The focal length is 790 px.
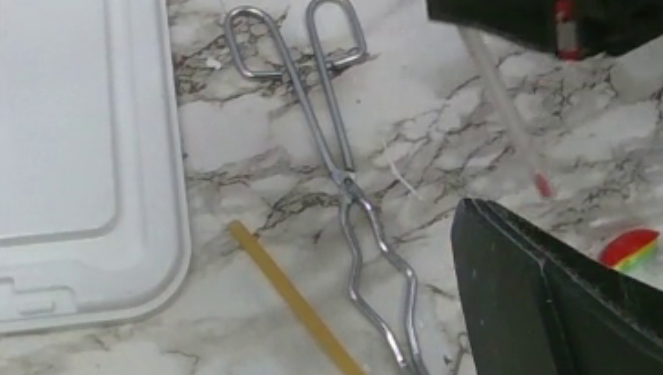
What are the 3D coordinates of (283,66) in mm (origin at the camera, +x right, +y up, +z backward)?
(-27, 68, -434)

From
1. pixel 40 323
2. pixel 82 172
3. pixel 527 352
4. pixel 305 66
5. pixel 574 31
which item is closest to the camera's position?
pixel 527 352

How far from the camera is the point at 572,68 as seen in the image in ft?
1.520

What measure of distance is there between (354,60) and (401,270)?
4.76 inches

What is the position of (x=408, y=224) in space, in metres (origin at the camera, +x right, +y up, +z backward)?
(0.038, -0.018, -0.411)

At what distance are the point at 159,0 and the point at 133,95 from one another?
61mm

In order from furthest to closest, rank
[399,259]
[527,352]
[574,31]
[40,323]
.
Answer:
[399,259] > [40,323] > [574,31] > [527,352]

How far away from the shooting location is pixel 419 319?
1.289 ft

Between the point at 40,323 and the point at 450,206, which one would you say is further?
the point at 450,206

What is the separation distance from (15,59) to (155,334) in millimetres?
159

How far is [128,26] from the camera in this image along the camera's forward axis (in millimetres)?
413

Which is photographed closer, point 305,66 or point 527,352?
point 527,352

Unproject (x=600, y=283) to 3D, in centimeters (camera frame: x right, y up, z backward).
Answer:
(3.4, -1.2, -10.6)

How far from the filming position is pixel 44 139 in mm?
380

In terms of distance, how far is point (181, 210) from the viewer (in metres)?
0.380

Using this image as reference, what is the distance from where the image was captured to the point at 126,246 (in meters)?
0.370

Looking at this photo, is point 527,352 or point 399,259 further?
point 399,259

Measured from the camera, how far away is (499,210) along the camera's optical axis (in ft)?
0.463

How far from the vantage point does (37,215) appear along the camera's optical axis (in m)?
0.366

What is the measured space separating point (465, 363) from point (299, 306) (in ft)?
0.273

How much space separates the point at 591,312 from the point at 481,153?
1.121 feet

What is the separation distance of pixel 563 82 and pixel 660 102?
0.186 feet

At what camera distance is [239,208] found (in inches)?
15.72
